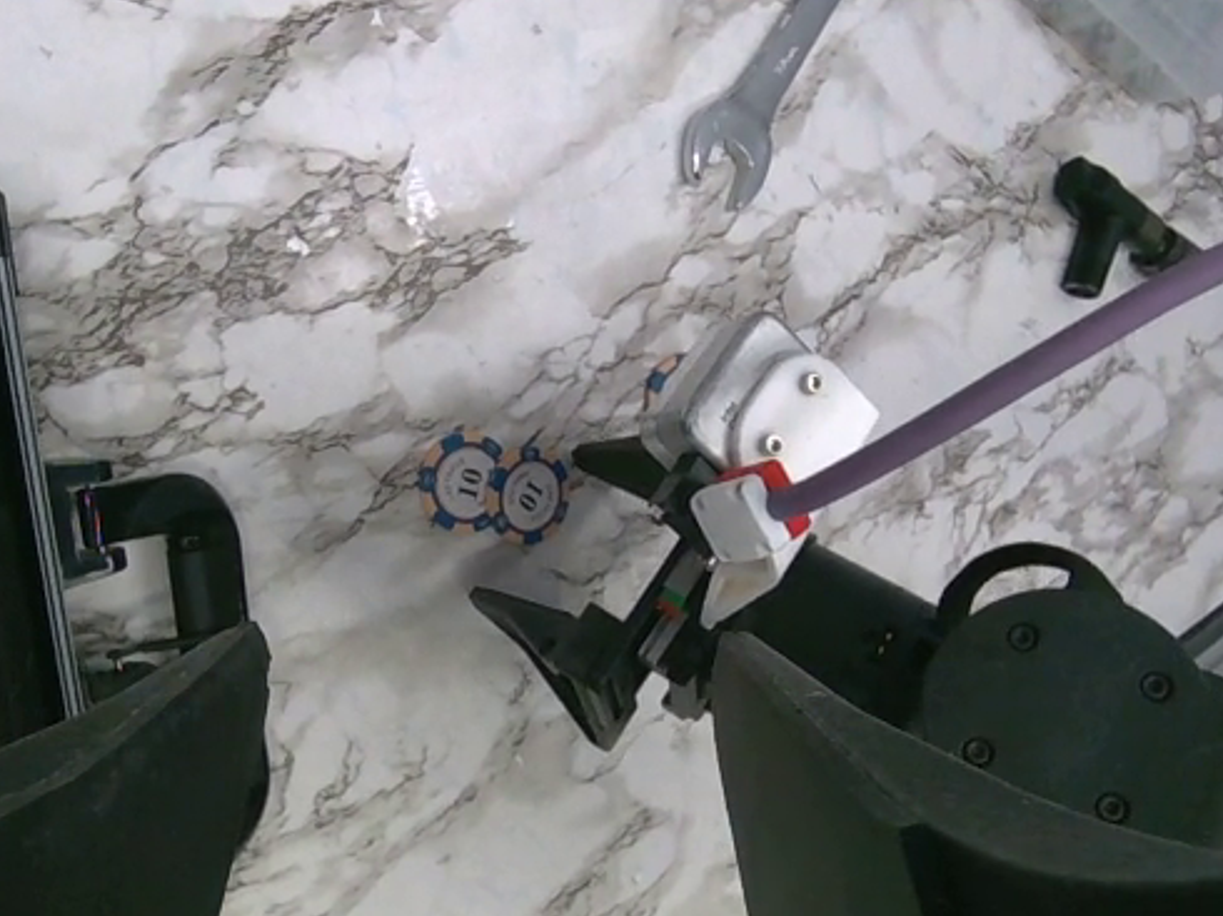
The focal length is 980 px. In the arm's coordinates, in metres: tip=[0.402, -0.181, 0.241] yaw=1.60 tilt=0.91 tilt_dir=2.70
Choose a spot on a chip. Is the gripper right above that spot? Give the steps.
Chip: at (455, 472)
Where the gripper would land: (206, 542)
Offset right in the picture ≈ 0.099 m
Offset up in the picture ≈ 0.021 m
Picture right, in the arm's axes = (cos(yaw), sin(yaw)) = (cos(1.60), sin(1.60)) = (-0.029, 1.000)
Picture up, in the arm's axes = (-sin(yaw), cos(yaw)) = (-1.000, -0.029)
Move = offset right * picture right + offset up * picture up = 0.099 * (-0.029, 1.000) + 0.021 * (-1.000, -0.029) = (-0.024, 0.098) m
New position = tip + move = (0.402, -0.181) + (-0.024, 0.098) = (0.378, -0.083) m
Length of the move = sqrt((-0.024)^2 + 0.098^2) = 0.101 m
Lined up (within 0.02 m)? 0.101 >= 0.02, so no
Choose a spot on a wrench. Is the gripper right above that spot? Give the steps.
Wrench: at (737, 123)
Where the gripper would land: (206, 542)
Offset right in the picture ≈ 0.229 m
Offset up in the picture ≈ 0.171 m
Picture right, in the arm's axes = (cos(yaw), sin(yaw)) = (cos(1.60), sin(1.60)) = (-0.029, 1.000)
Picture up, in the arm's axes = (-sin(yaw), cos(yaw)) = (-1.000, -0.029)
Move = offset right * picture right + offset up * picture up = 0.229 * (-0.029, 1.000) + 0.171 * (-1.000, -0.029) = (-0.178, 0.224) m
New position = tip + move = (0.402, -0.181) + (-0.178, 0.224) = (0.224, 0.043) m
Length of the move = sqrt((-0.178)^2 + 0.224^2) = 0.286 m
Lined up (within 0.02 m)? 0.286 >= 0.02, so no
